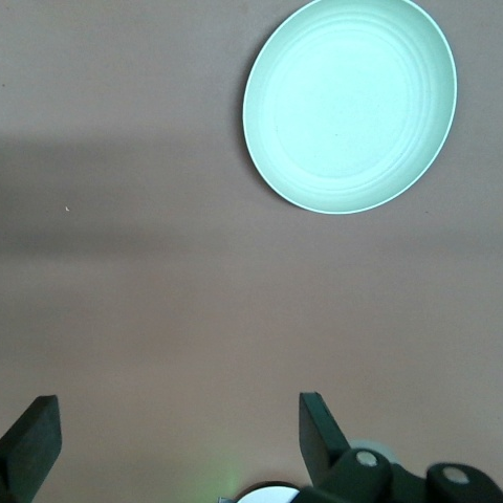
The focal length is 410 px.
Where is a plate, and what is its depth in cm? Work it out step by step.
Location: (349, 96)
Edge pixels: (243, 106), (455, 106)
Size in the image = 455 − 243 = 212 px
Physical size ≈ 22.5 cm
Depth = focal length × physical size ÷ size in the image = 410 × 22.5 ÷ 212 = 43.5 cm
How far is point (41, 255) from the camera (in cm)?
50.8
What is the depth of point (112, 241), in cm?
50.2
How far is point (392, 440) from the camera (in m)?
0.616
